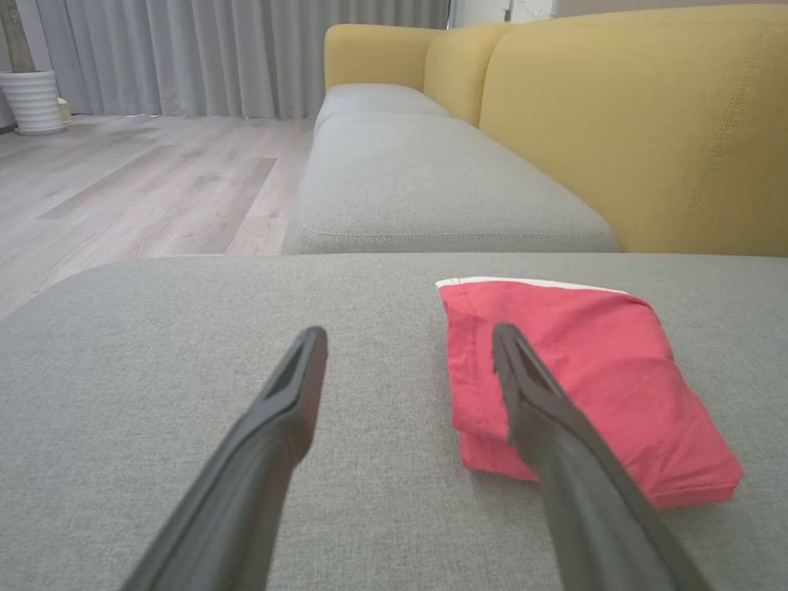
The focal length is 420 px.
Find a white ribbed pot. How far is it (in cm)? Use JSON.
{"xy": [31, 93], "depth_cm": 249.6}
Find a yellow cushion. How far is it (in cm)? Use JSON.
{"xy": [699, 112], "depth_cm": 60.4}
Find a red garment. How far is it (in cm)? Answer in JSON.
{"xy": [591, 329], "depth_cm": 27.8}
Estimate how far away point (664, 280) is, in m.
0.443
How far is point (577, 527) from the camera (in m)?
0.063
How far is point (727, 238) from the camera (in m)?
0.654
